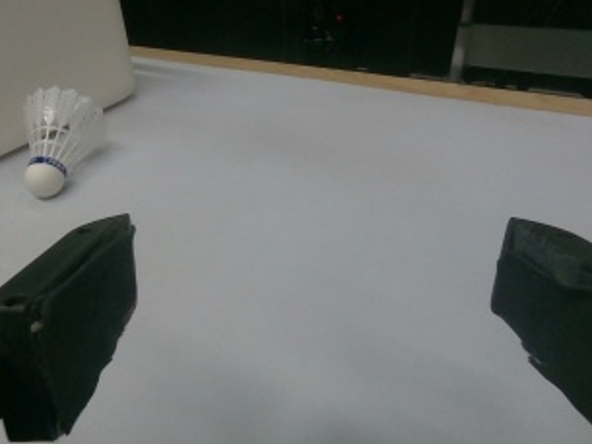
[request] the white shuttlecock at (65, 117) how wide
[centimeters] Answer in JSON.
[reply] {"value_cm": 5.2}
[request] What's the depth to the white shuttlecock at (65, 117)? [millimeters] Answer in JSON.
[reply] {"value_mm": 312}
